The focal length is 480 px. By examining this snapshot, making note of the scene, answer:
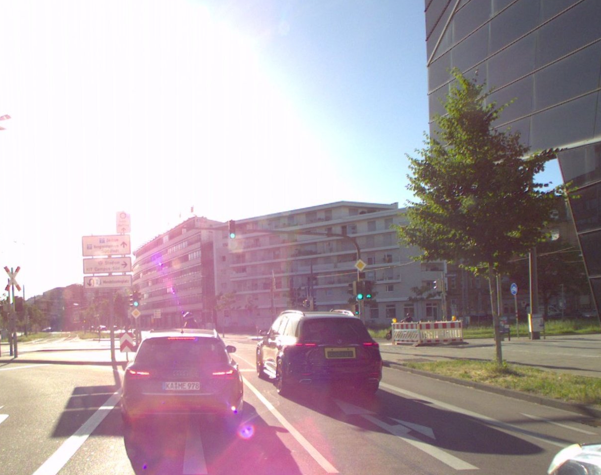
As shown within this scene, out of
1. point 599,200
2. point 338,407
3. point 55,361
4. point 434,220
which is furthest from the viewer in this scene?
point 55,361

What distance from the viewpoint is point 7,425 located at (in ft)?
20.8

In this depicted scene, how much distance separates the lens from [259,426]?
267 inches

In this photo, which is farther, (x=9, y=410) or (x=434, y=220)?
(x=434, y=220)

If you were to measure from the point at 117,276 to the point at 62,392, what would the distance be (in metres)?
8.98

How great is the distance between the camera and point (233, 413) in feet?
21.0

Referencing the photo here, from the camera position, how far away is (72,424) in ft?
21.0

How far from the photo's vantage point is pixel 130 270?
1844cm

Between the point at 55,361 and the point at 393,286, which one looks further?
the point at 393,286

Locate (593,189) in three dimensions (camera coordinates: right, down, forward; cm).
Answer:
(817, -115, 1692)

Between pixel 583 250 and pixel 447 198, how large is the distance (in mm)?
6569

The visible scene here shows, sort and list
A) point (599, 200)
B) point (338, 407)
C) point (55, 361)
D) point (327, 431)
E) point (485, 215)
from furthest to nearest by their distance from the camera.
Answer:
point (55, 361) → point (599, 200) → point (485, 215) → point (338, 407) → point (327, 431)

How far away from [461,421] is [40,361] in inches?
689

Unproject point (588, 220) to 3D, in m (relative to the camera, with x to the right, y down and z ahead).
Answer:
(8.16, -0.29, 16.98)

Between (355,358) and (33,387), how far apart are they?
7.88m

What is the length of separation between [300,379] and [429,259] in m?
6.11

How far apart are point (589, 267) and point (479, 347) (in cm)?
535

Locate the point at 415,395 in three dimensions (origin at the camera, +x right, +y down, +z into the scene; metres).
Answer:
(2.23, 3.18, 10.11)

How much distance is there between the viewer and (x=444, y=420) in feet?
25.1

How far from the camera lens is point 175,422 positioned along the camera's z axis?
597cm

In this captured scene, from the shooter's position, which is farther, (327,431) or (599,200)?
(599,200)

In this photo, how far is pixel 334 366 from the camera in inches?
367

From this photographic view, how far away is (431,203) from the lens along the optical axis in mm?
12714
